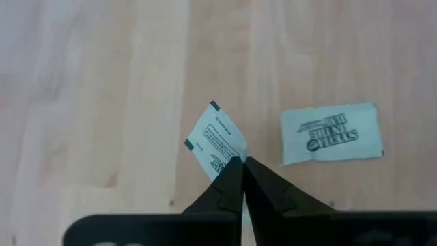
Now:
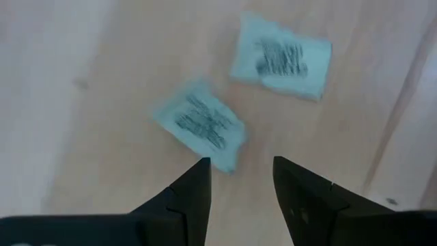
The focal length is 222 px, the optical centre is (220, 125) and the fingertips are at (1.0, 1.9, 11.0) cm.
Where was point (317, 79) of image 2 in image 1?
[371, 138]
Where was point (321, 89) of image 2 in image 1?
[379, 145]
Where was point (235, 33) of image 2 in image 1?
[277, 131]
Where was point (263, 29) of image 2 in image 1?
[301, 115]
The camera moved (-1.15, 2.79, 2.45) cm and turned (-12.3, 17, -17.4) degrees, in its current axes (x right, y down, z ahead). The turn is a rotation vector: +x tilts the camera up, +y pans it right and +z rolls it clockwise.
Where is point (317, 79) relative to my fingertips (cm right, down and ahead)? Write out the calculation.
In image 1: (371, 138)
Lens distortion: small
Without the rotation = (371, 138) rotated by (12.3, -17, 17.4) degrees = (287, 121)
Shift in y = 121 - 79 = 42 px
Pixels from centre = 121 - 125 = -4 px
Depth = (focal length × move down - pixels from centre × move ahead) / shift = (222 × 2.79 - (-4) × 2.45) / 42 = (619.38 - (-9.8)) / 42 = 629.18 / 42 = 15.0 cm
Right of the camera = (x - centre x) × depth / focal length = (317 - 220) × 15.0 / 222 = 6.6 cm
Down from the camera = (y - centre y) × depth / focal length = (79 - 125) × 15.0 / 222 = -3.1 cm
From the fingertips = (right, down, depth) - fingertips = (6.6, -3.1, 15.0) - (1.0, 1.9, 11.0) = (5.6, -5.0, 4.0) cm
Between the fingers? no
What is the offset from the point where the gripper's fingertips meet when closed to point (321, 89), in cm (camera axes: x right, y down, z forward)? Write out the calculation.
In image 1: (379, 145)
Lens distortion: small
Without the rotation = (379, 145) rotated by (12.3, -17, 17.4) degrees = (290, 129)
Shift in y = 129 - 89 = 40 px
Pixels from centre = 129 - 125 = 4 px
Depth = (focal length × move down - pixels from centre × move ahead) / shift = (222 × 2.79 - 4 × 2.45) / 40 = (619.38 - 9.8) / 40 = 609.58 / 40 = 15.2 cm
Right of the camera = (x - centre x) × depth / focal length = (321 - 220) × 15.2 / 222 = 6.9 cm
Down from the camera = (y - centre y) × depth / focal length = (89 - 125) × 15.2 / 222 = -2.5 cm
From the fingertips = (right, down, depth) - fingertips = (6.9, -2.5, 15.2) - (1.0, 1.9, 11.0) = (5.9, -4.4, 4.2) cm
Between the fingers? no
